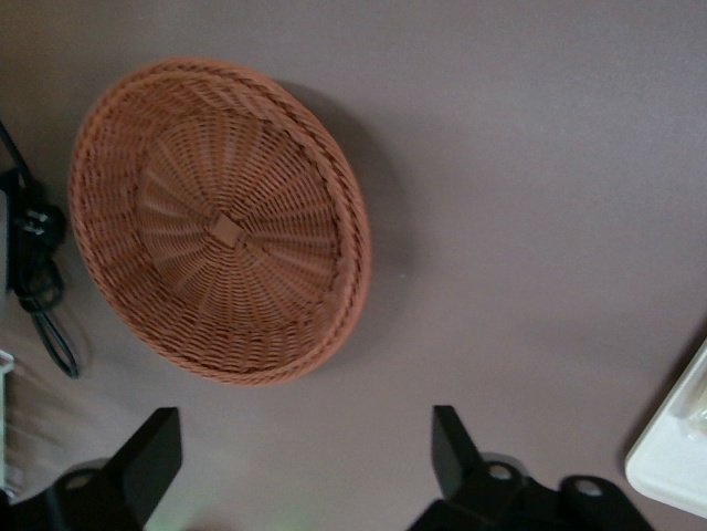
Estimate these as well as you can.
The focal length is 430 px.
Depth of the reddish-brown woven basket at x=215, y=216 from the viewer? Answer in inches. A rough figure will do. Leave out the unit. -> 16
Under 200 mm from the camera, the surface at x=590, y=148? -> No.
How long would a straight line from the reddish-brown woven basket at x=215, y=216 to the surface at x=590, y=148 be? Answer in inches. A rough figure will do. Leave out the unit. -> 13
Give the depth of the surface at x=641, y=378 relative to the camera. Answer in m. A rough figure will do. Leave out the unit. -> 0.37
